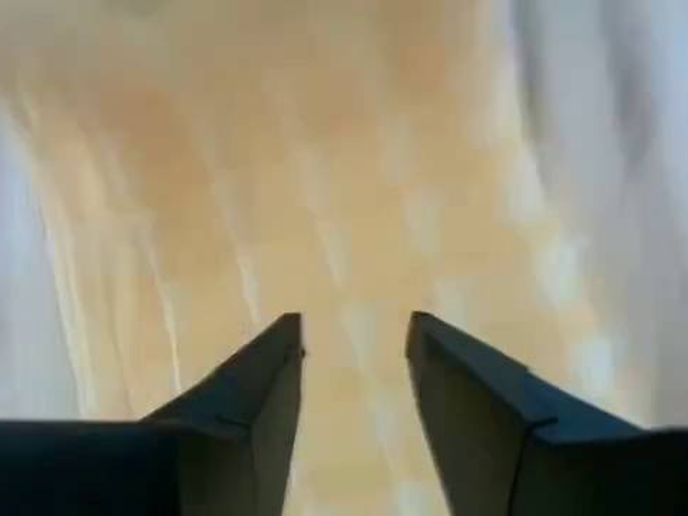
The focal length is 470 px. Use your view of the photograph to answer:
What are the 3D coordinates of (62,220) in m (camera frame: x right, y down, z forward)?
(-0.121, -0.016, 0.189)

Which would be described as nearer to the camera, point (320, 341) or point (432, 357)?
point (432, 357)

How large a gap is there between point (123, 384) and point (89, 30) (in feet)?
0.51

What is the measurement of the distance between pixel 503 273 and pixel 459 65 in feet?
0.26

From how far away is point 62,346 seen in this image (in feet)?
0.60

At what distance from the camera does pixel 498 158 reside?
168mm

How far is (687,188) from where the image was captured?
6.24 inches

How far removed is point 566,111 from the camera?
167 millimetres

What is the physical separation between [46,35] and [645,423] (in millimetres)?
283

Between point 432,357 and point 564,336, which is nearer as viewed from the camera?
point 432,357

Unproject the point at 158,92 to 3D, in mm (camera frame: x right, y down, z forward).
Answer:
(-78, -70, 190)

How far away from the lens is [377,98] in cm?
17.6

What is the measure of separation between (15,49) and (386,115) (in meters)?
0.18

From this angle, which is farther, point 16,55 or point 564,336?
point 16,55

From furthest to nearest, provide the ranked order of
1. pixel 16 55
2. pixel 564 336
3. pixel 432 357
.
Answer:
pixel 16 55
pixel 564 336
pixel 432 357

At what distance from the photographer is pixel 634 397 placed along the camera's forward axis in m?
0.15

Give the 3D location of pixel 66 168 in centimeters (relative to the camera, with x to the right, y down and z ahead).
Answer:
(-12.0, -3.9, 19.2)

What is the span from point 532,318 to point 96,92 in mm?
197

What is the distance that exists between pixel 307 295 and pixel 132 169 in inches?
3.61

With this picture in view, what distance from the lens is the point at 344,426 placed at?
16.3 cm

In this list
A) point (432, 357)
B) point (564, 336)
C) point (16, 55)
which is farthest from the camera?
point (16, 55)

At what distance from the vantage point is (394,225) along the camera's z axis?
0.17 meters

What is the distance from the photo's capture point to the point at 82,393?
178mm
